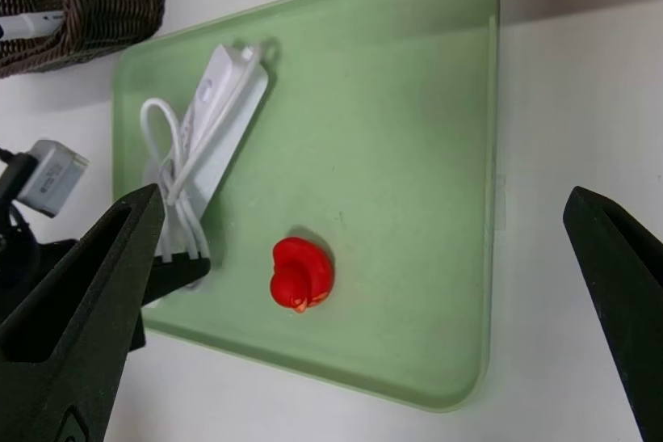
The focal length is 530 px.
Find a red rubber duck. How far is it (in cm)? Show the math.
Position in the image: (303, 269)
Edge pixels: (299, 312), (304, 239)
Size in pixels = sqrt((304 - 299)**2 + (312 - 239)**2) = 73 px
True size ~ 5.0 cm
Depth = focal length * true size / size in pixels = 530 * 5.0 / 73 = 36.3 cm
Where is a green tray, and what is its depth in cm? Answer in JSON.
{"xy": [361, 172], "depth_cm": 34.9}
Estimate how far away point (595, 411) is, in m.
0.266
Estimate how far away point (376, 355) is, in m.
0.346
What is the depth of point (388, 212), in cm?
33.7
